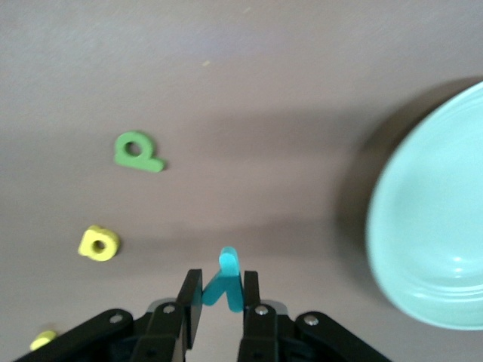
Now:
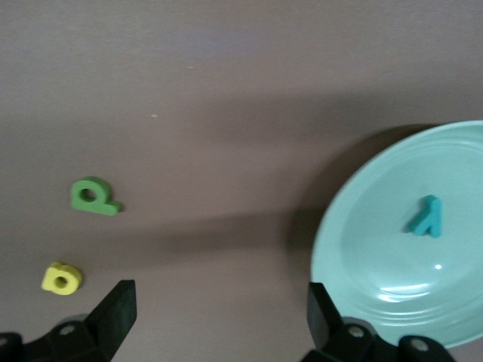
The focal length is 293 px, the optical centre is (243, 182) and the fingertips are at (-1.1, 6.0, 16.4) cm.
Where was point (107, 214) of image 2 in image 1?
[151, 170]
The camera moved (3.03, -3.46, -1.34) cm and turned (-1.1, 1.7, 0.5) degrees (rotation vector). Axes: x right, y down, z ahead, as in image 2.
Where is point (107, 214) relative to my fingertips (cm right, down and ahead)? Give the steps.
Same point in image 1: (151, 170)
Lens distortion: small
Corrected for the turn = (151, 170) rotated by (1.1, -1.7, -0.5) degrees = (141, 165)
Shift in y = 165 - 214 = -49 px
Pixels from centre = 165 - 182 = -17 px
Depth = (focal length * move down - pixels from centre * move ahead) / shift = (293 * (-3.46) - (-17) * (-1.34)) / (-49) = (-1013.78 - 22.78) / (-49) = -1036.56 / (-49) = 21.2 cm
Right of the camera = (x - centre x) * depth / focal length = (107 - 243) * 21.2 / 293 = -9.8 cm
Down from the camera = (y - centre y) * depth / focal length = (214 - 182) * 21.2 / 293 = 2.3 cm
From the fingertips = (right, down, depth) - fingertips = (-9.8, 2.3, 21.2) - (-1.1, 6.0, 16.4) = (-8.7, -3.7, 4.8) cm
Between the fingers? no
